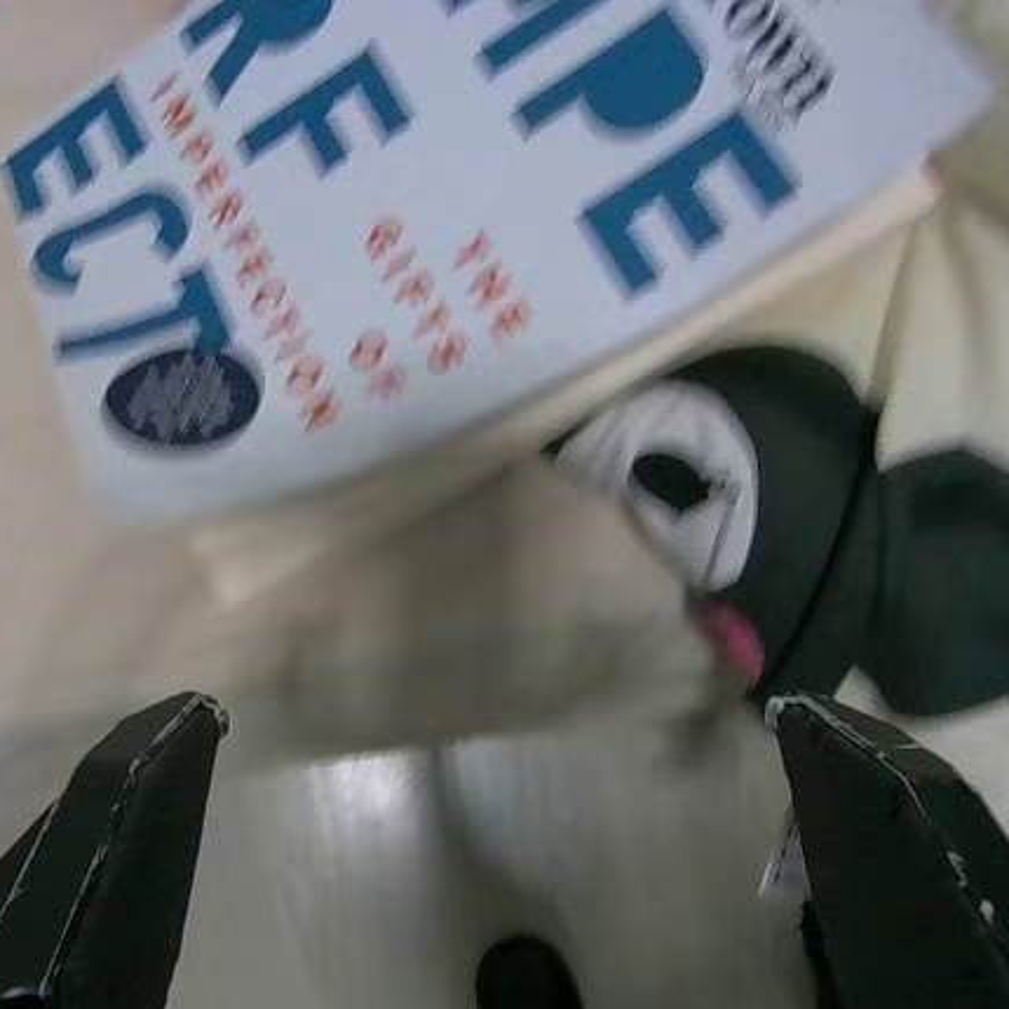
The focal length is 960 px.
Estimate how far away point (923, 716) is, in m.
0.20
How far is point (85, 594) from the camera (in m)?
0.20
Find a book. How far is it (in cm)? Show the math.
Location: (336, 233)
Endpoints: (38, 307), (981, 73)
Size in pixels = sqrt((981 - 38)^2 + (307 - 73)^2) = 972 px
Physical size: about 18.2 cm
Distance from the camera = focal length * physical size / size in pixels = 960 * 18.2 / 972 = 18.0 cm
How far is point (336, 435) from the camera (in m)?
0.19
